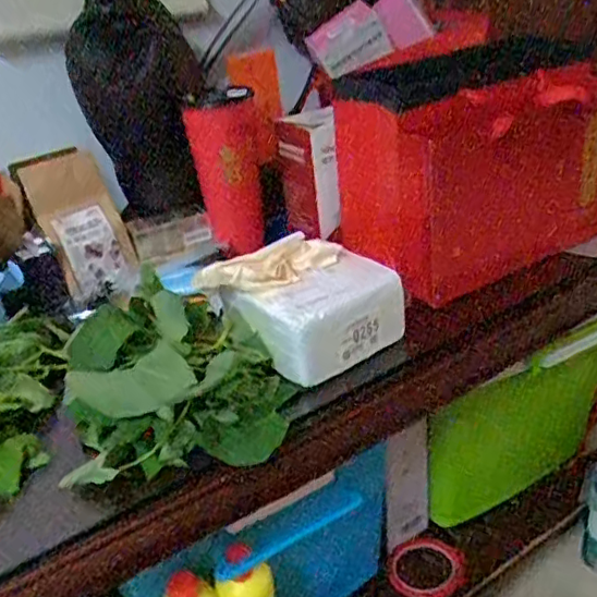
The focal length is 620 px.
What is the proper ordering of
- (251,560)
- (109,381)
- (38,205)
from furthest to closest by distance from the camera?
1. (38,205)
2. (251,560)
3. (109,381)

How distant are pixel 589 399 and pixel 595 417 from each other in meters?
0.035

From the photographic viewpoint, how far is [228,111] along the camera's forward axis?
0.824m

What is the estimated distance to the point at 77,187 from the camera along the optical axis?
0.813 metres

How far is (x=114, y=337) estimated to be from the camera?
568mm

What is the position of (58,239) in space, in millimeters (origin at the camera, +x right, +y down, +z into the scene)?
(-315, -78, 811)

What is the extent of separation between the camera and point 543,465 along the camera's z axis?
0.876 m

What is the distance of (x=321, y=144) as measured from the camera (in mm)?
794

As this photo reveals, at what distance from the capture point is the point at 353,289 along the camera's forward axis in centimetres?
62.7

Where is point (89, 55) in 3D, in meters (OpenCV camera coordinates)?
(-0.281, -0.328, 0.833)

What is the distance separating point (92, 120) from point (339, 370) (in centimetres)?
53.3

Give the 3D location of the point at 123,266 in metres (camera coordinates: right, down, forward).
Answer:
(-0.235, -0.043, 0.833)

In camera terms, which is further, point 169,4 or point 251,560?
point 169,4

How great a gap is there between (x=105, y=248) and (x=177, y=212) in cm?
12.6

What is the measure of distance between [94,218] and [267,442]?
16.61 inches

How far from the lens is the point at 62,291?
0.800 m

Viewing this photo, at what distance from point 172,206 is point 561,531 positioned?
73.0 cm

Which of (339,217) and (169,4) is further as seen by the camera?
(169,4)

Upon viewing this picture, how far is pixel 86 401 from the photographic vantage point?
0.542 metres

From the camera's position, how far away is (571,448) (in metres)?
0.866

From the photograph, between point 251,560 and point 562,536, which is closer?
point 251,560

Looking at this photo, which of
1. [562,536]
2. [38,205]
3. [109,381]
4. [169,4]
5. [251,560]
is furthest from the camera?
[169,4]

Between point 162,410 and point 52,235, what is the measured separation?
384mm
